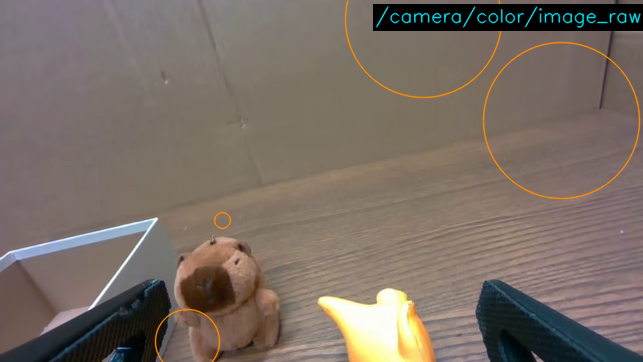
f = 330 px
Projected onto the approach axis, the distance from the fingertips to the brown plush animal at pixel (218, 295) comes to 12.8 cm.
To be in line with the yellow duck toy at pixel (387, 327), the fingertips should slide 4.7 cm to the right.
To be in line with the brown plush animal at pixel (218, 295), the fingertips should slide 8.2 cm to the left.
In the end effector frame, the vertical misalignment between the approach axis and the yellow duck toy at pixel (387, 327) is 11.5 cm down.
